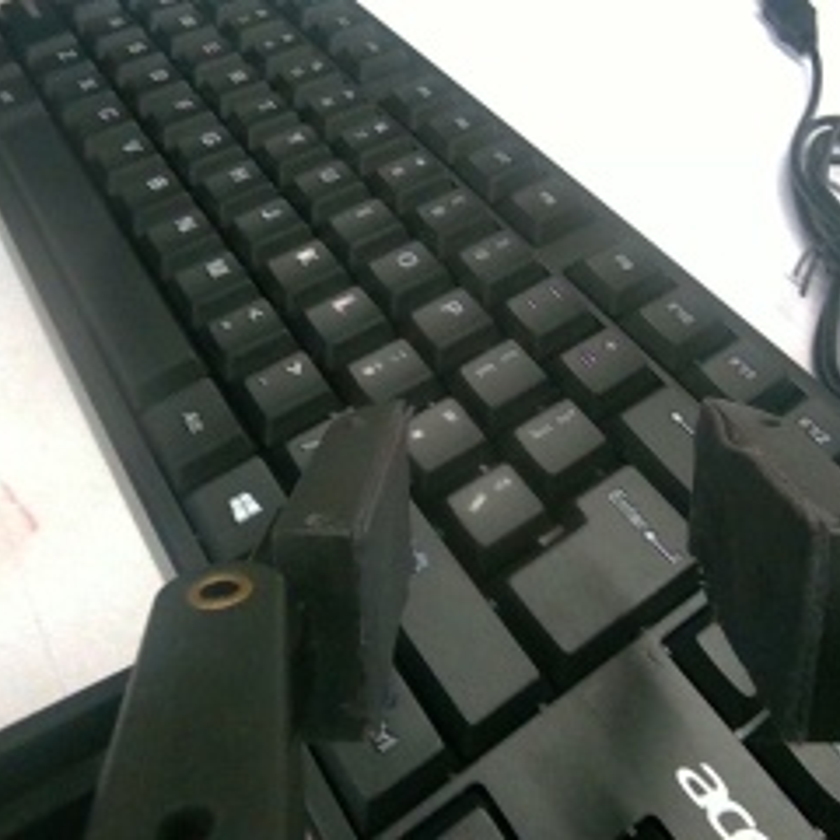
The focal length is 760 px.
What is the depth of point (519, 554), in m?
0.139
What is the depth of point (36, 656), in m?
0.144
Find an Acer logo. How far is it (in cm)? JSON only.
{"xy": [705, 789], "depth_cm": 11.7}
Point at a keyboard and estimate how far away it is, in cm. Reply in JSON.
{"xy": [309, 246], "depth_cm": 17.9}
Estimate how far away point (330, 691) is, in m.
0.076
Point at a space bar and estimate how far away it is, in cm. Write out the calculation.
Position in the image: (155, 362)
Endpoints: (64, 272), (125, 238)
Span in pixels = sqrt((125 - 64)^2 + (272 - 238)^2) = 70 px
Actual span ≈ 1.6 cm
Distance = focal length * actual span / span in pixels = 760 * 1.6 / 70 = 17.4 cm
